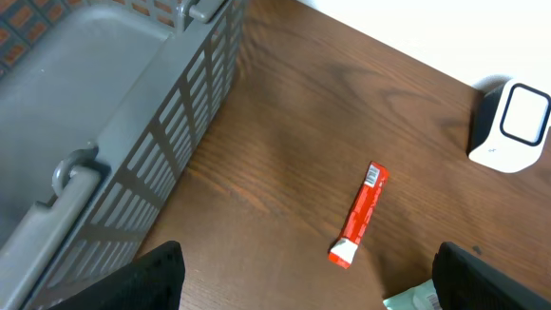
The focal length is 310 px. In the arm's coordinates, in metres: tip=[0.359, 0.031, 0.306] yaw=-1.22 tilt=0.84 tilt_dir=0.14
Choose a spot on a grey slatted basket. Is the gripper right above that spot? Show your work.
Grey slatted basket: pixel (165, 25)
Going straight down, the gripper lands at: (246, 264)
Gap right in the image ≈ -0.135 m
Gap up in the image ≈ 0.307 m
Image right, in the arm's axes = (cos(yaw), sin(yaw)) = (cos(-1.22), sin(-1.22)) = (0.344, -0.939)
Image up, in the arm's axes = (-sin(yaw), cos(yaw)) = (0.939, 0.344)
Move = gap right * image right + gap up * image up = -0.135 * (0.344, -0.939) + 0.307 * (0.939, 0.344) = (0.242, 0.232) m
Goal = tip + move = (0.359, 0.031) + (0.242, 0.232) = (0.601, 0.263) m
Distance to move = sqrt(0.242^2 + 0.232^2) = 0.335 m
Lined up (within 0.02 m)? 0.335 >= 0.02, so no
